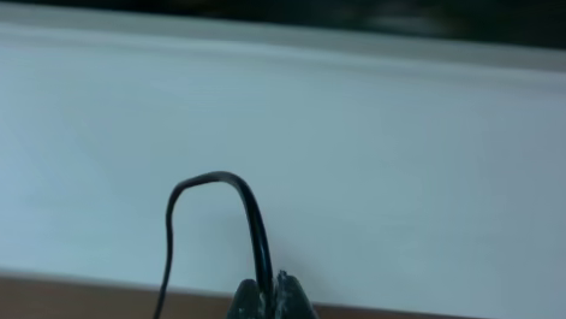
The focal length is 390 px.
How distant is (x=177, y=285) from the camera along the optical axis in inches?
21.45

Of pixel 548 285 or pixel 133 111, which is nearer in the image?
pixel 133 111

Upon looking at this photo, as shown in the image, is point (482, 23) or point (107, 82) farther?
point (482, 23)

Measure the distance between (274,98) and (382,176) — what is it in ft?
0.49

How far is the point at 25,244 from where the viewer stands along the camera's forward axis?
52.5 centimetres

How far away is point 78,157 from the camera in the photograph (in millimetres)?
454

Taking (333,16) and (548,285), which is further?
(548,285)

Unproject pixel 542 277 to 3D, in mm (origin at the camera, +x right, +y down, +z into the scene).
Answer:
(328, 150, 501)

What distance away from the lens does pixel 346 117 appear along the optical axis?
41.8 centimetres

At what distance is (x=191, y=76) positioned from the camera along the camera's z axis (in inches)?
15.99

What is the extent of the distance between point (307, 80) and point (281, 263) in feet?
0.81

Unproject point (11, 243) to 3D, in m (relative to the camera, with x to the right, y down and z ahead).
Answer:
(-0.387, 0.119, 0.526)

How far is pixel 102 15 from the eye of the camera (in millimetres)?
432

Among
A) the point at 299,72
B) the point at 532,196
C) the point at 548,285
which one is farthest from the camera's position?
the point at 548,285

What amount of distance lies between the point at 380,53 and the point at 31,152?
41.6 centimetres

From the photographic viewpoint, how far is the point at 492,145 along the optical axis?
424mm

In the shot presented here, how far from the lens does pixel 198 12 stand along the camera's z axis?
0.45m

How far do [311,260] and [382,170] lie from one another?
156mm

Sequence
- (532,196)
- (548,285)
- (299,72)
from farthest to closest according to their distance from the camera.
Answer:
(548,285) > (532,196) > (299,72)

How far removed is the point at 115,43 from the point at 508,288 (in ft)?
1.85

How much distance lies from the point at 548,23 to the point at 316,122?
0.892 feet

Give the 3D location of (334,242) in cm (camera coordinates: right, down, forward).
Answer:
(6.5, 10.5, 49.2)

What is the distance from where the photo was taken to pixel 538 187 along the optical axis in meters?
0.44
